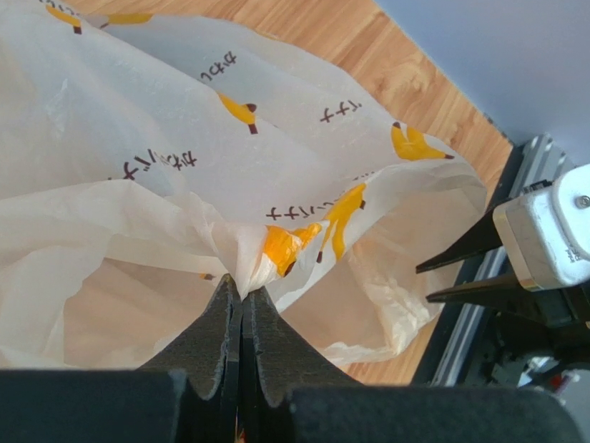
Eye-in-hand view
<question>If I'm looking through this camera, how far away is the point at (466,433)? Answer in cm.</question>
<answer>3.2 cm</answer>
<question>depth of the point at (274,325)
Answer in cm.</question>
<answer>10.1 cm</answer>
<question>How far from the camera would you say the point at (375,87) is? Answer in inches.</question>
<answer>22.3 in</answer>
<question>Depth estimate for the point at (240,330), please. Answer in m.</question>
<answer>0.100 m</answer>
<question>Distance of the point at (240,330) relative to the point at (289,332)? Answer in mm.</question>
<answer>11 mm</answer>
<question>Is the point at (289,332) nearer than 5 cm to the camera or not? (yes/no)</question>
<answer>no</answer>
